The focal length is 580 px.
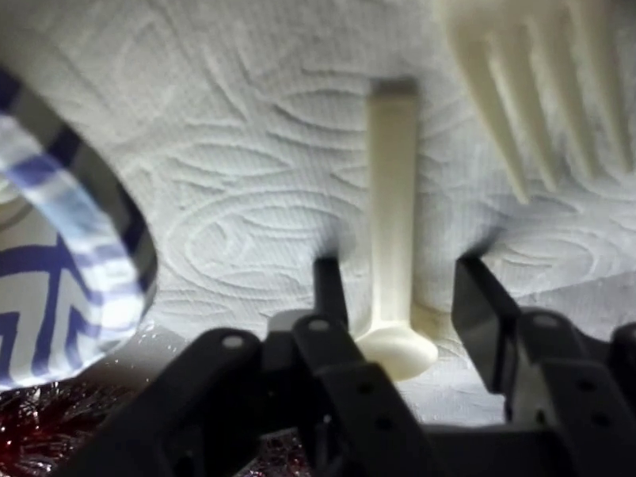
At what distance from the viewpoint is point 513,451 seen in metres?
0.09

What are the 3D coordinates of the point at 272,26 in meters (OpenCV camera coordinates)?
(-0.008, -0.035, 0.095)

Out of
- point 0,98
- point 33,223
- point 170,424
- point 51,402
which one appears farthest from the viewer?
point 51,402

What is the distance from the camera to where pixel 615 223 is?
0.481ft

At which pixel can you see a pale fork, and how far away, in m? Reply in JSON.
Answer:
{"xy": [530, 26], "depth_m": 0.092}

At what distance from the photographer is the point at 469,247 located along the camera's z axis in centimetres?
15.6

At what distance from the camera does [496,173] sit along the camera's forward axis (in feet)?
0.42

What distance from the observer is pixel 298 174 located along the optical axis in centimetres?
12.8

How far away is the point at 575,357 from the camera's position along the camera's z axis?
11.1 cm

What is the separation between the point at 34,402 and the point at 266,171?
0.18m

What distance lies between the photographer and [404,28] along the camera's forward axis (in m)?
0.10

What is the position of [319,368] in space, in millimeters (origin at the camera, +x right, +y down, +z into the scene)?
(0, 23, 105)

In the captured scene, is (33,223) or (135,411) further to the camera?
(33,223)

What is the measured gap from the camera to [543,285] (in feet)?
0.58

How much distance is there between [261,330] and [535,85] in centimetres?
13.0

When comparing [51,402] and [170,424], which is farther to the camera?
[51,402]

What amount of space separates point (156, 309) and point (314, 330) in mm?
82
